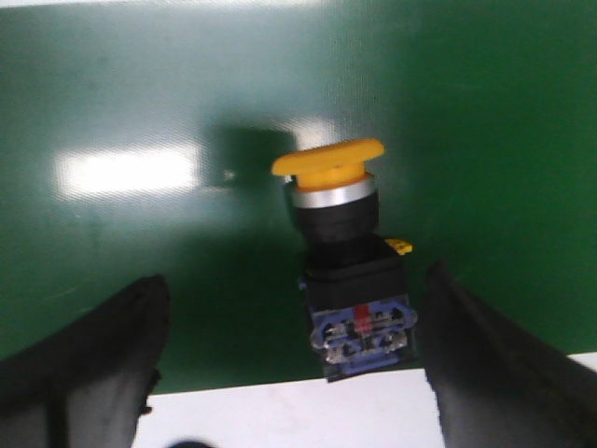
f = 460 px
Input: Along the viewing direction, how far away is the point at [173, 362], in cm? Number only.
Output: 17.9
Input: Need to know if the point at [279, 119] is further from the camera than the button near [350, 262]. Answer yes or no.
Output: yes
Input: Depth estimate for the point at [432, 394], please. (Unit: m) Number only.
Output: 0.202
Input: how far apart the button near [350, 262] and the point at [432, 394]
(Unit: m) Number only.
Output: 0.095
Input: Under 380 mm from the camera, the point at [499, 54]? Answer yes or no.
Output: yes
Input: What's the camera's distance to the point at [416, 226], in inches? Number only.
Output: 7.1
